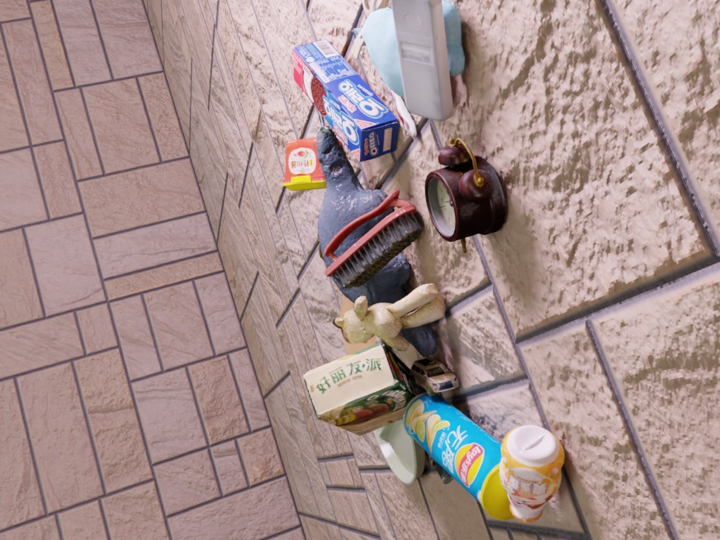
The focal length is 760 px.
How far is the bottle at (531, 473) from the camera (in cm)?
78.5
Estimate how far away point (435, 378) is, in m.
0.991
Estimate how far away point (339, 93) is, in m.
0.986
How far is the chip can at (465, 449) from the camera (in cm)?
92.1
